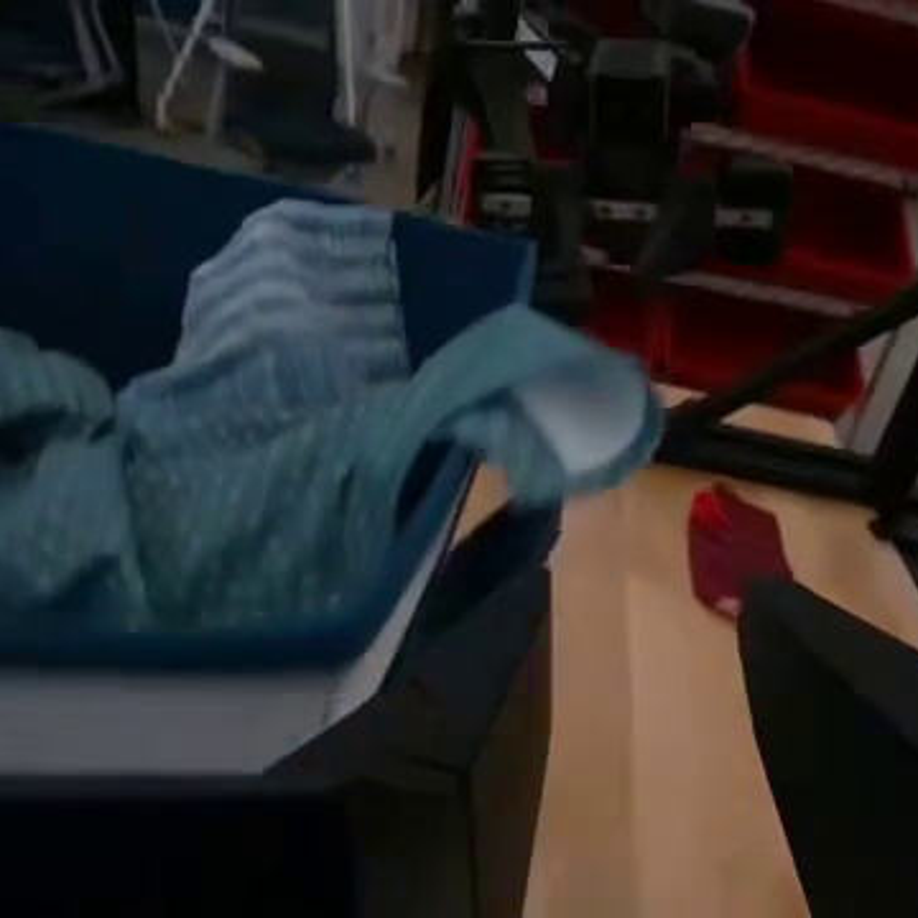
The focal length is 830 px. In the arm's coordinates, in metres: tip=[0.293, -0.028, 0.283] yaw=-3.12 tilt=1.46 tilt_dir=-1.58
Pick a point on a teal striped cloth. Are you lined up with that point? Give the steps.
Teal striped cloth: at (518, 396)
Where the gripper would land, going straight down: below the picture
Error right in the picture ≈ -0.021 m
Error up in the picture ≈ 0.095 m
Picture right, in the arm's axes = (cos(yaw), sin(yaw)) = (cos(-3.12), sin(-3.12)) = (-1.000, -0.022)
Picture up, in the arm's axes = (-sin(yaw), cos(yaw)) = (0.022, -1.000)
Move = error right × picture right + error up × picture up = -0.021 × (-1.000, -0.022) + 0.095 × (0.022, -1.000) = (0.023, -0.095) m
New position = tip + move = (0.293, -0.028) + (0.023, -0.095) = (0.316, -0.123) m
Distance to move = √(0.023² + (-0.095)²) = 0.098 m
Lined up (within 0.02 m)? 0.098 ≥ 0.02, so no
